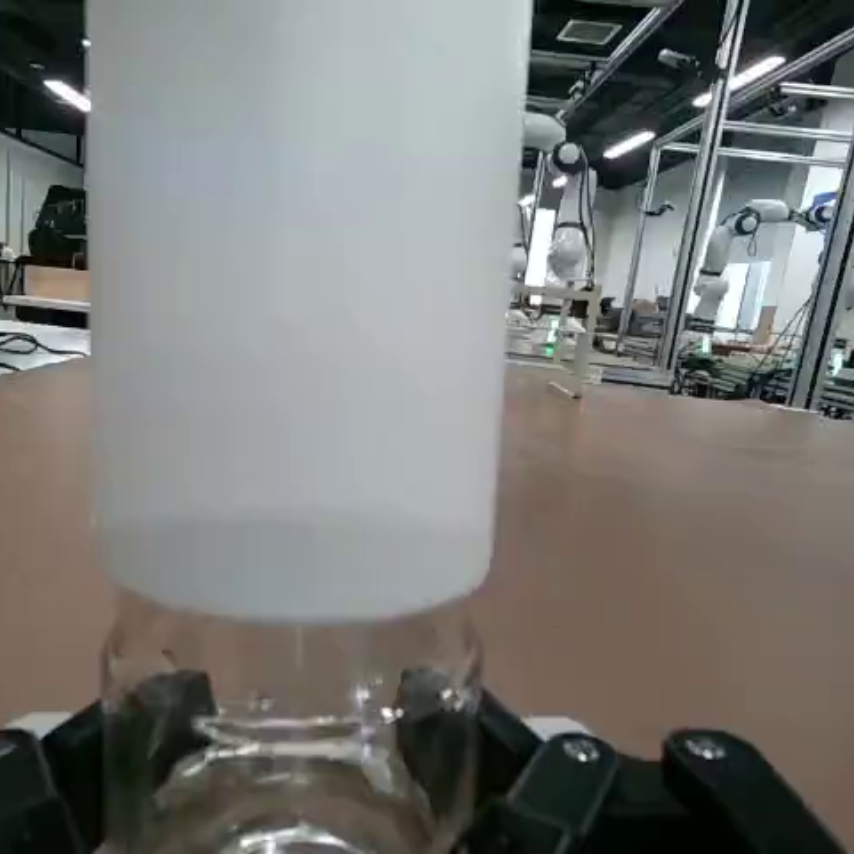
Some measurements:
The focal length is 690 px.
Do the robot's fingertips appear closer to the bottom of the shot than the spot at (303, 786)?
no
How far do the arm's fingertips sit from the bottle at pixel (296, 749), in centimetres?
6.5
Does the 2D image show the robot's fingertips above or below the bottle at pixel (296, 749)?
above
